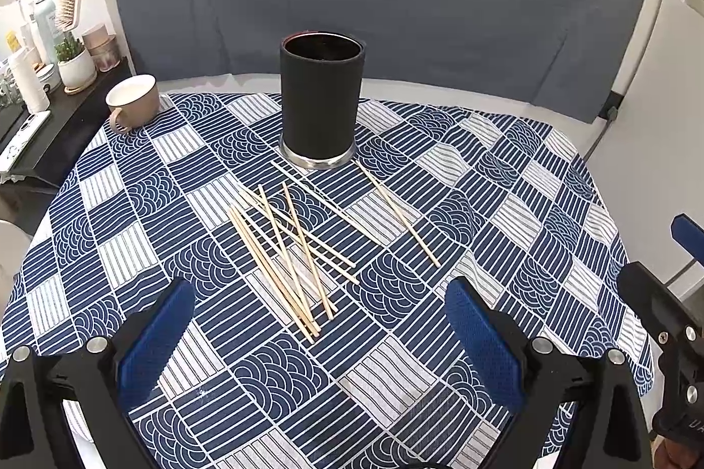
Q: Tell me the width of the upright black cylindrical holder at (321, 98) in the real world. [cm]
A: Roughly 9.9 centimetres.
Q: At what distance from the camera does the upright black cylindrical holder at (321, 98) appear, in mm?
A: Roughly 361 millimetres.
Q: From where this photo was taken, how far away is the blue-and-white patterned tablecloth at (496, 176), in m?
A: Roughly 0.437 metres.
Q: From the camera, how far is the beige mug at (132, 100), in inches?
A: Roughly 17.4 inches.
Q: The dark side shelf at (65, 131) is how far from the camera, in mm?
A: Roughly 412 millimetres.
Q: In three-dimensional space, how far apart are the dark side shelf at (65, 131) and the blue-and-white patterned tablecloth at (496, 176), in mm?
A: Roughly 740 millimetres.
